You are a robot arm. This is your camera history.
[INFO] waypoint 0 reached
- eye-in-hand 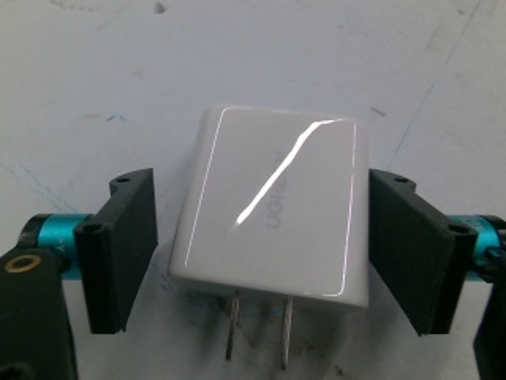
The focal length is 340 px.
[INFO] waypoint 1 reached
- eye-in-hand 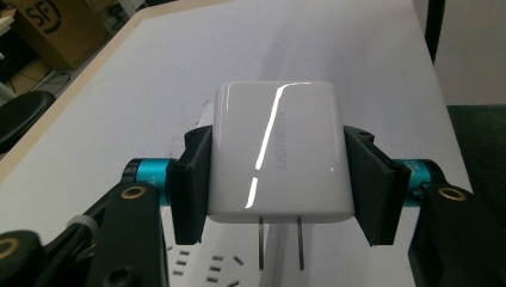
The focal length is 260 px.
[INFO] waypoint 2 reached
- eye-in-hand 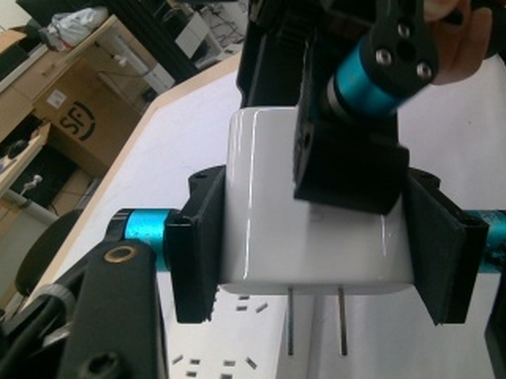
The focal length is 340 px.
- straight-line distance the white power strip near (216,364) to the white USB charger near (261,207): 13 cm
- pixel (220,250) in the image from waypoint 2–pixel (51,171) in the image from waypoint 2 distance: 278 cm
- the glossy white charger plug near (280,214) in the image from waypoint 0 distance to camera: 8 cm
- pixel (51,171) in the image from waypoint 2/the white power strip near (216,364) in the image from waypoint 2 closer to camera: the white power strip near (216,364) in the image from waypoint 2
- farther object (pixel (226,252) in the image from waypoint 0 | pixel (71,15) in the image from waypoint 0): pixel (71,15) in the image from waypoint 0
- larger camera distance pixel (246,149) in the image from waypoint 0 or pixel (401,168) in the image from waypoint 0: pixel (401,168) in the image from waypoint 0
